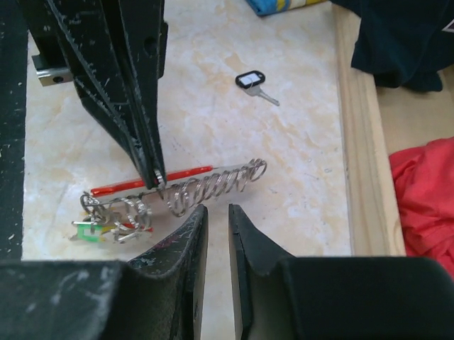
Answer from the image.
Q: Looking at the image, how far left or right of the fingertips is the black-tagged key at (x=252, y=78)?
A: right by 3.9 centimetres
